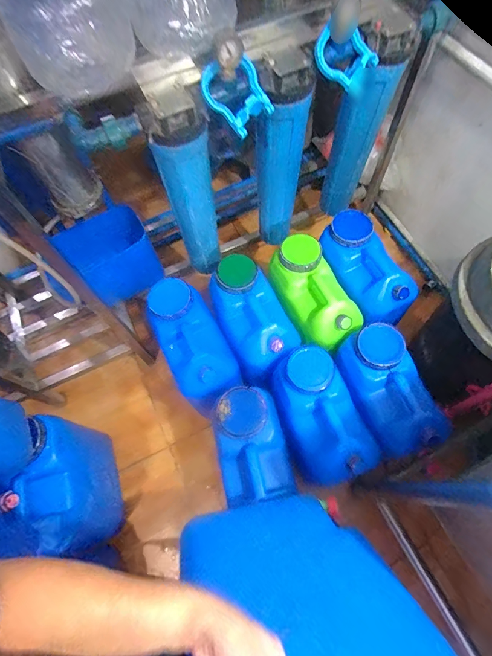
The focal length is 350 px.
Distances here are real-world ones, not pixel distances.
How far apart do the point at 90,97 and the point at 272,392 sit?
0.77 m

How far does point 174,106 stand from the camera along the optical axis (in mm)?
684

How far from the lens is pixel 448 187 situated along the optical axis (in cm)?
131.6

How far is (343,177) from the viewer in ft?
3.66

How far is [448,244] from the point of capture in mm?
1391

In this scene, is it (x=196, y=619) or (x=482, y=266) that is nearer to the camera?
(x=196, y=619)

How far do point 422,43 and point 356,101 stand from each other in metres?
0.32

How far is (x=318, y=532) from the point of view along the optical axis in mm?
612

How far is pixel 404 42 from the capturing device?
2.600ft

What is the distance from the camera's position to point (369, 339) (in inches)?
36.17

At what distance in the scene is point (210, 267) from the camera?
115.9cm

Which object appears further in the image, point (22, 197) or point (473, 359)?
point (473, 359)

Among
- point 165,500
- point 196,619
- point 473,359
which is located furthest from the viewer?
point 165,500

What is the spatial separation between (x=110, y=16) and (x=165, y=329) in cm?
65.4

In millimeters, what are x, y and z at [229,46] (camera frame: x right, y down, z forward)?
(-31, -532, 669)

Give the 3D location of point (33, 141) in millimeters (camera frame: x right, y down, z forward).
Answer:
(-448, -395, 746)

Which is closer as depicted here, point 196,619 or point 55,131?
point 196,619

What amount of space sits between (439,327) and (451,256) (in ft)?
1.47

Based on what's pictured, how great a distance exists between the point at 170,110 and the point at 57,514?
943 millimetres

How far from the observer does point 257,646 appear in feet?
1.14

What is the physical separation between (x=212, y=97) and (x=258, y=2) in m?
0.72

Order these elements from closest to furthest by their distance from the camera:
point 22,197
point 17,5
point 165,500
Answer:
point 17,5, point 22,197, point 165,500

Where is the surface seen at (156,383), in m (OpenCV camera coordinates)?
(-0.351, 0.218, 1.391)
